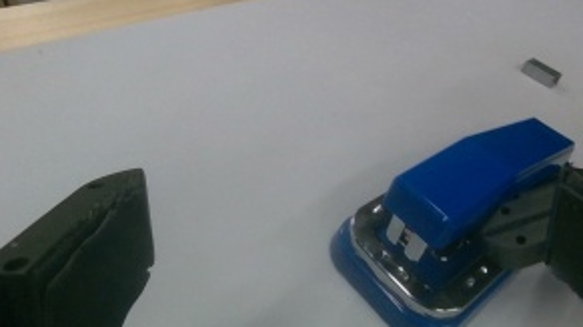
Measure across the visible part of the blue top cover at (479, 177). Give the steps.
Actual span ≈ 2.5 cm
Edges: (456, 143), (498, 204)
Span in pixels = √((498 - 456)² + (204 - 143)²) = 74 px
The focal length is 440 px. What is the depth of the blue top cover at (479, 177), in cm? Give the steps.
Distance from the camera = focal length × actual span / span in pixels = 440 × 2.5 / 74 = 14.9 cm
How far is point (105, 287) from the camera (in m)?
0.072
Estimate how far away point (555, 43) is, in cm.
36.5
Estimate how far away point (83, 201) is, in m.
0.075
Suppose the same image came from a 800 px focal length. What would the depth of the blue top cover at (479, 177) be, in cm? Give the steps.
Distance from the camera = focal length × actual span / span in pixels = 800 × 2.5 / 74 = 27.0 cm
